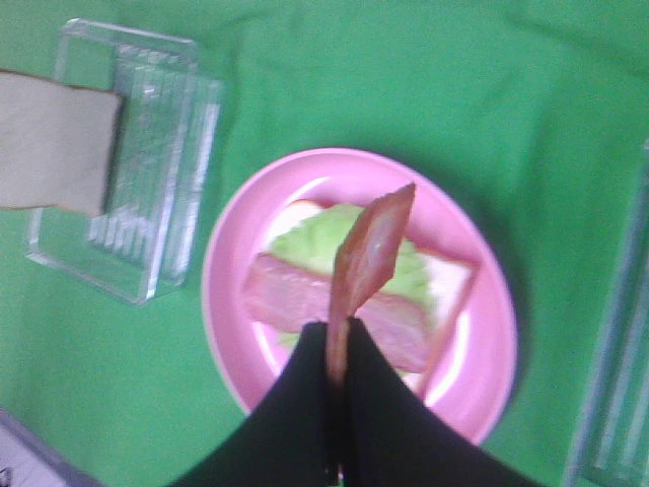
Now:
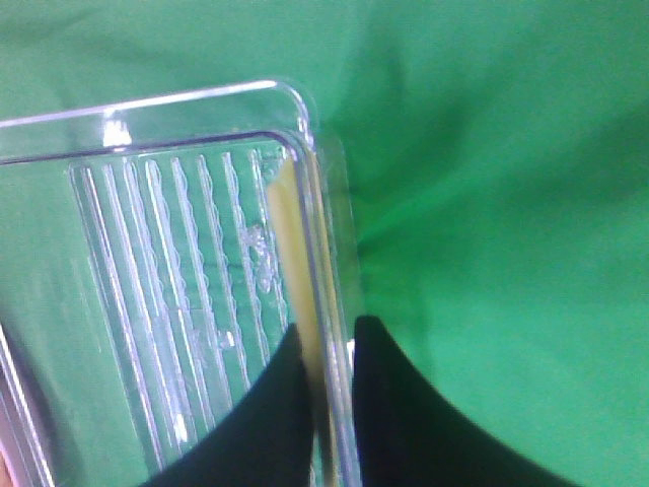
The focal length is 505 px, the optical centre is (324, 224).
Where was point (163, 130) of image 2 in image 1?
out of view
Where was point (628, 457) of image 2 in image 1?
out of view
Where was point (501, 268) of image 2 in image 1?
out of view
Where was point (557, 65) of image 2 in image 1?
out of view
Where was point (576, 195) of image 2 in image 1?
out of view
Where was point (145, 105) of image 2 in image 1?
out of view
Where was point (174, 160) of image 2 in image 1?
out of view
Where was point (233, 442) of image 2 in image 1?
on the gripper
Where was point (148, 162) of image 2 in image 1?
out of view
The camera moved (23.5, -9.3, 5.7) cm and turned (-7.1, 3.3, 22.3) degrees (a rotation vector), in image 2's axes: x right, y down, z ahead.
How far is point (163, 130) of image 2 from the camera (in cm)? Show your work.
Same point in image 1: out of view, so can't triangulate
Estimated depth ≈ 19.7 cm
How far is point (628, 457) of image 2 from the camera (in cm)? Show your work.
Same point in image 1: out of view, so can't triangulate
Estimated depth ≈ 17.4 cm
